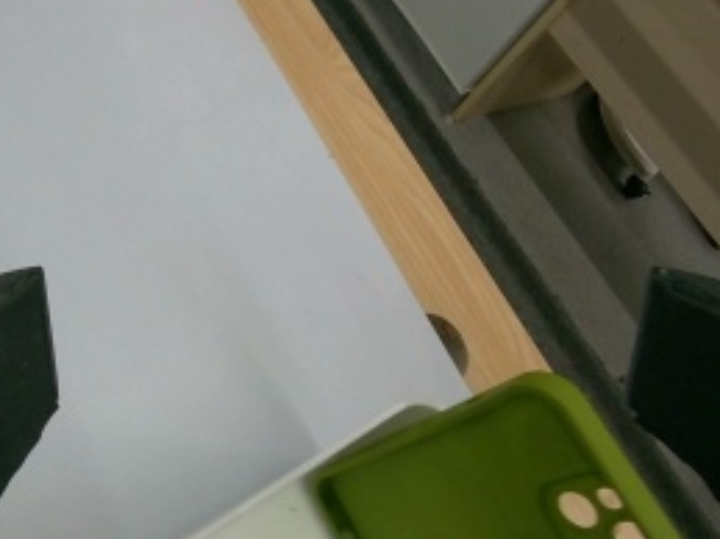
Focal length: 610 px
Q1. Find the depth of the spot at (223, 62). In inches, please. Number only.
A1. 16.2

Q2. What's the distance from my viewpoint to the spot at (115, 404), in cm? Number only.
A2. 27.2

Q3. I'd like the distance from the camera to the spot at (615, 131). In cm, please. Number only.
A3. 181.6

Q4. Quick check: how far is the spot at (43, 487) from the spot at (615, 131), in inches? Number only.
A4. 73.2

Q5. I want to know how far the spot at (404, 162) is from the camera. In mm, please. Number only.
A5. 485

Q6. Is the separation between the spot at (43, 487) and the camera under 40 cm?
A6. yes

